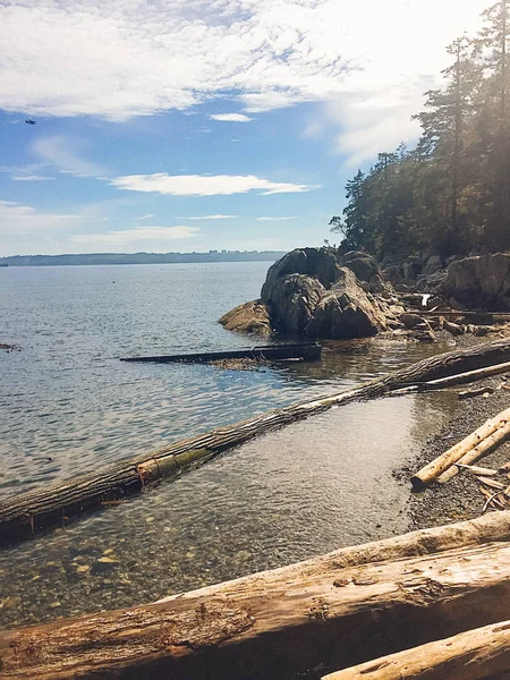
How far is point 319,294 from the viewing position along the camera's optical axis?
40.2 meters

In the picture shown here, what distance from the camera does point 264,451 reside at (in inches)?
540

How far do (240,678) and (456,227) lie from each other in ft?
187

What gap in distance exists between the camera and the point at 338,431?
15.2m

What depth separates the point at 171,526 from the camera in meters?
9.90

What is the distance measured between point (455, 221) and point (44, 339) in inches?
1708

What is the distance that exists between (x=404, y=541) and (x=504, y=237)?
49.5 metres

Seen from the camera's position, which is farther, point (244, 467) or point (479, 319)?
point (479, 319)

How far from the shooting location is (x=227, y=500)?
10914 millimetres

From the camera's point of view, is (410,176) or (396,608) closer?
(396,608)

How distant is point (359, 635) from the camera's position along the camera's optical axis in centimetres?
503

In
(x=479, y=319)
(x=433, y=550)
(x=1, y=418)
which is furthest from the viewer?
(x=479, y=319)

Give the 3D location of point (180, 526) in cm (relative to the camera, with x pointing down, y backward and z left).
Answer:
(365, -989, 145)

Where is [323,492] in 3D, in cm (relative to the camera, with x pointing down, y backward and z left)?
(334, -1106, -150)

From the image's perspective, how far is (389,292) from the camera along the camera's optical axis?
47.1 metres

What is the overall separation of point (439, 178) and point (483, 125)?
792 centimetres

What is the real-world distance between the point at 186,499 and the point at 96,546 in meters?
2.31

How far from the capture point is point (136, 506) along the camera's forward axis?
1080 cm

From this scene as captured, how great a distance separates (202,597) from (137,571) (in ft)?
11.4

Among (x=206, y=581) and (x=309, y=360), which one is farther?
(x=309, y=360)

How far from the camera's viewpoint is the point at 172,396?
20844 mm

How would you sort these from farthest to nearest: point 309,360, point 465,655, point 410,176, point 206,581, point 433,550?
point 410,176
point 309,360
point 206,581
point 433,550
point 465,655

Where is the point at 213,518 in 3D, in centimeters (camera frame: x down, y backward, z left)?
(359, -1015, 83)
